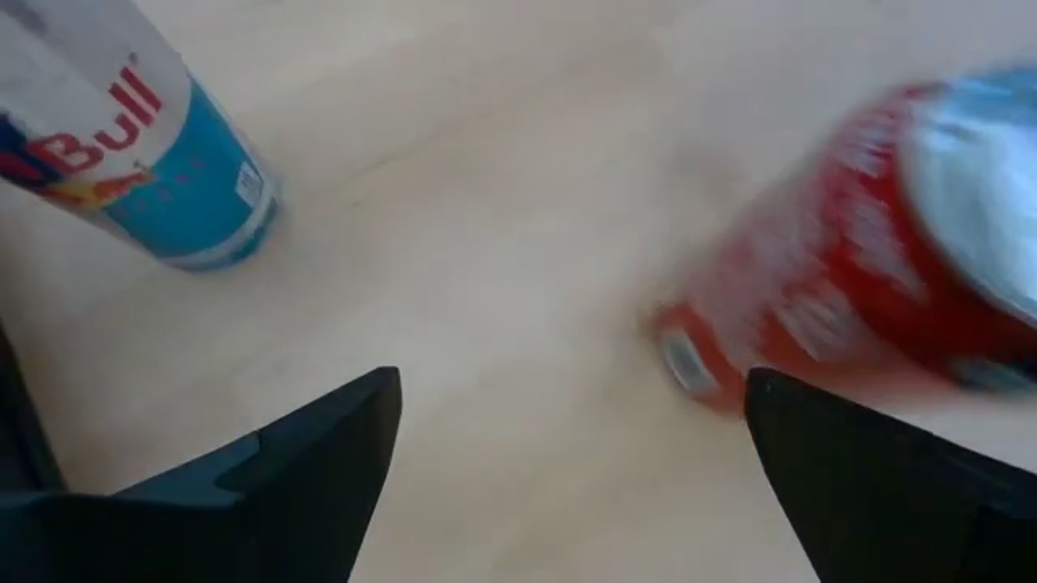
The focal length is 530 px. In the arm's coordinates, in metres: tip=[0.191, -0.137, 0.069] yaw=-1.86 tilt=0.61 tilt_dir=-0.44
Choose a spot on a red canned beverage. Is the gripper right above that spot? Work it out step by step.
Red canned beverage: at (930, 272)
Spot straight below the gripper: (528, 408)
Error right in the image ~ 0.051 m
Error up in the image ~ 0.015 m
Image right, in the arm's axes = (cos(yaw), sin(yaw)) = (cos(-1.86), sin(-1.86)) = (-0.285, -0.958)
Image up, in the arm's axes = (-sin(yaw), cos(yaw)) = (0.958, -0.285)
Move = error right * image right + error up * image up = 0.051 * (-0.285, -0.958) + 0.015 * (0.958, -0.285) = (0.000, -0.053) m
New position = tip + move = (0.191, -0.137) + (0.000, -0.053) = (0.191, -0.190) m
Distance to move = sqrt(0.000**2 + (-0.053)**2) = 0.053 m
Lined up (within 0.02 m)? 0.053 >= 0.02, so no
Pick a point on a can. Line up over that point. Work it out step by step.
Can: at (123, 146)
Spot straight below the gripper: (528, 408)
Error right in the image ~ -0.107 m
Error up in the image ~ 0.058 m
Image right, in the arm's axes = (cos(yaw), sin(yaw)) = (cos(-1.86), sin(-1.86)) = (-0.285, -0.958)
Image up, in the arm's axes = (-sin(yaw), cos(yaw)) = (0.958, -0.285)
Move = error right * image right + error up * image up = -0.107 * (-0.285, -0.958) + 0.058 * (0.958, -0.285) = (0.086, 0.086) m
New position = tip + move = (0.191, -0.137) + (0.086, 0.086) = (0.277, -0.051) m
Distance to move = sqrt(0.086**2 + 0.086**2) = 0.122 m
Lined up to begin with (within 0.02 m)? 0.122 >= 0.02, so no
